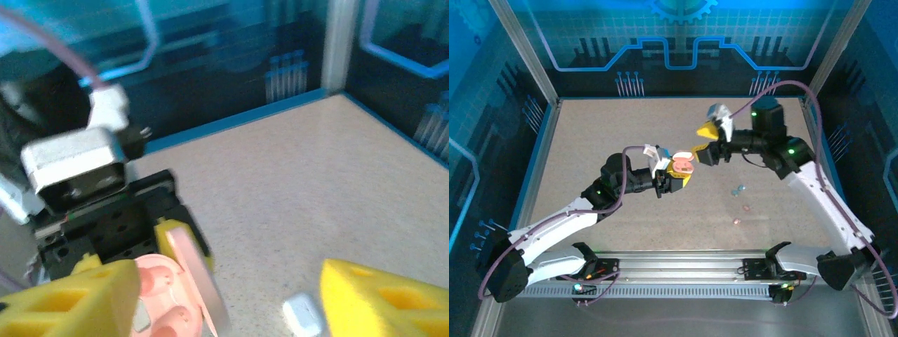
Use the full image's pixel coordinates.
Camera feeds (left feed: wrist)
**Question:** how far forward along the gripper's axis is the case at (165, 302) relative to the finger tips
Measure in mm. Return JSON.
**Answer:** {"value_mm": 36}

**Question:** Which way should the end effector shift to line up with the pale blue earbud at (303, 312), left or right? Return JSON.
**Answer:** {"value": "right"}

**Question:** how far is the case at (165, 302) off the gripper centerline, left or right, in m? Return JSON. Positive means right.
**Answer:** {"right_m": -0.035}

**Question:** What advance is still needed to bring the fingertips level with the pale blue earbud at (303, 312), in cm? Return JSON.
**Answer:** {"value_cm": 19.8}

